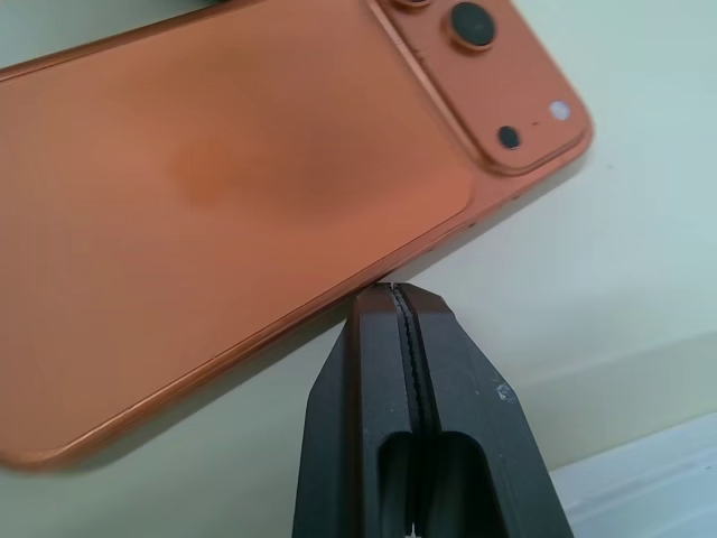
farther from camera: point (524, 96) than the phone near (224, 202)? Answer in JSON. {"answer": true}
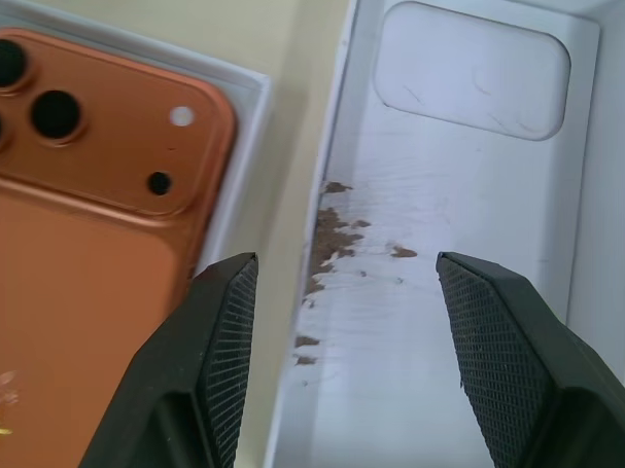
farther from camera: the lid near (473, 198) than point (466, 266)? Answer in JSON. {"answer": true}
